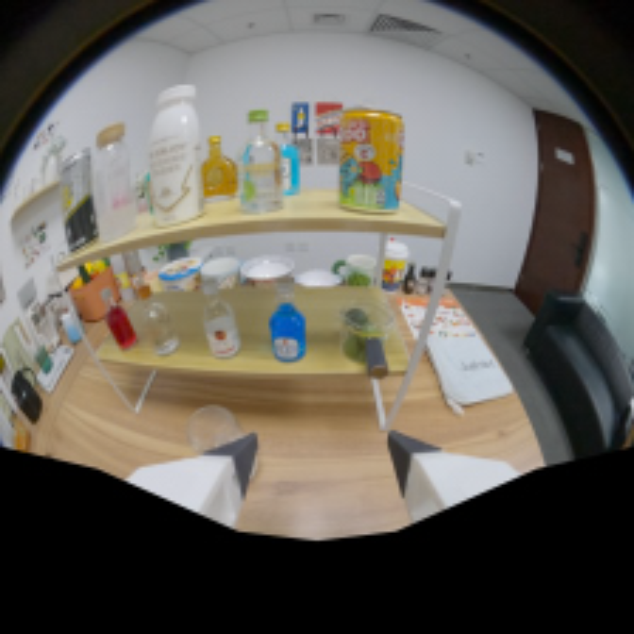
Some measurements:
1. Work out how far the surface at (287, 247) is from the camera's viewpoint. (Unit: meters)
The depth is 2.089m.
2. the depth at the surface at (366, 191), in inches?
6.9in from the camera.
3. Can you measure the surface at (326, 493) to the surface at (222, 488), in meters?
~0.288m
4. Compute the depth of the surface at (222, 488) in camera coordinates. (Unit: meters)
Looks like 0.073m.
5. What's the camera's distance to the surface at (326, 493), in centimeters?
Roughly 28.8cm from the viewpoint.
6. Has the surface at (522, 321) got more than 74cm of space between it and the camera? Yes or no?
yes
